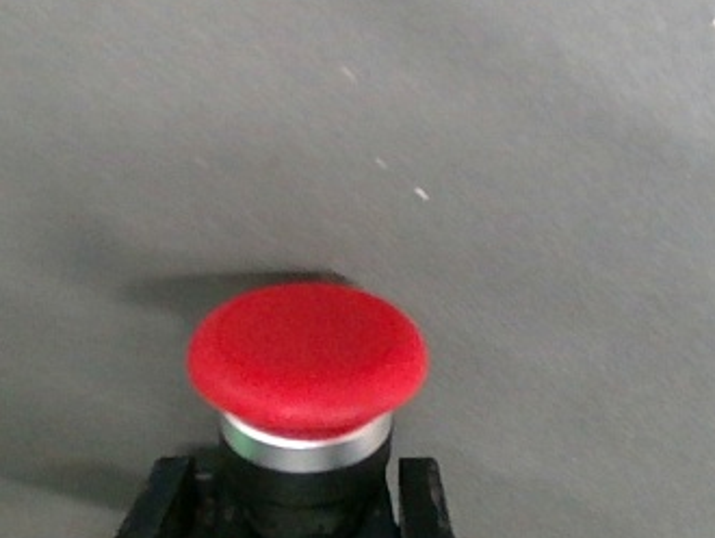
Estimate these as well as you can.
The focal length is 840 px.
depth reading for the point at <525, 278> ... 6.3 in
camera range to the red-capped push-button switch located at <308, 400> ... 5.2 in
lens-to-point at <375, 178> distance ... 5.9 in
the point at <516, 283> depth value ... 6.3 in
